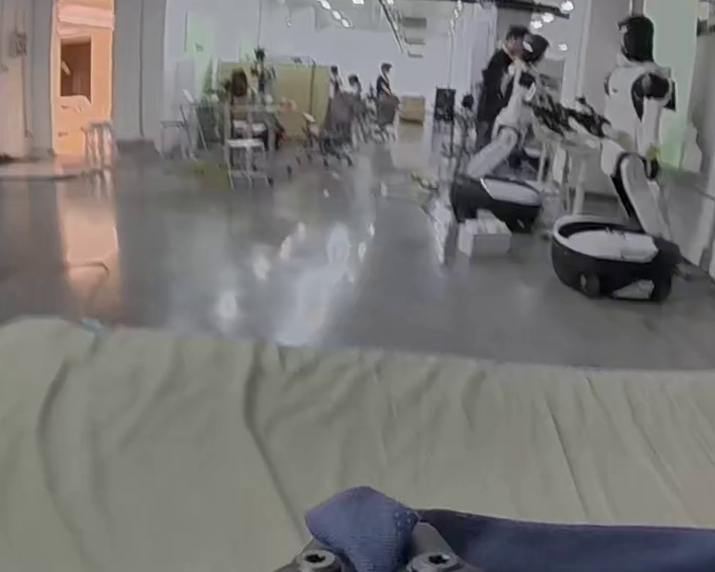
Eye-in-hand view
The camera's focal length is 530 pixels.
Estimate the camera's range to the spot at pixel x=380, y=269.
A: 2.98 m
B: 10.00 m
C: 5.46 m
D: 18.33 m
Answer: A
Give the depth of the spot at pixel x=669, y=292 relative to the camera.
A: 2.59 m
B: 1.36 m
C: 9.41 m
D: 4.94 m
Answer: A
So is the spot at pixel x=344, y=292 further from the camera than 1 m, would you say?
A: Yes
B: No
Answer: A
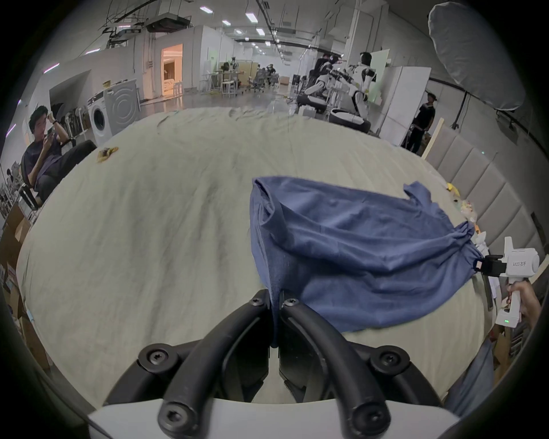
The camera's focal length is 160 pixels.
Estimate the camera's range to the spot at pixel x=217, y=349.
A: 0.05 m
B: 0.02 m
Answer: A
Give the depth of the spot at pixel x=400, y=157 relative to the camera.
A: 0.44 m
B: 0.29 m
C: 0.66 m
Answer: C
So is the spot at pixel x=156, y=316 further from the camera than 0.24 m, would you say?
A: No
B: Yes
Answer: A
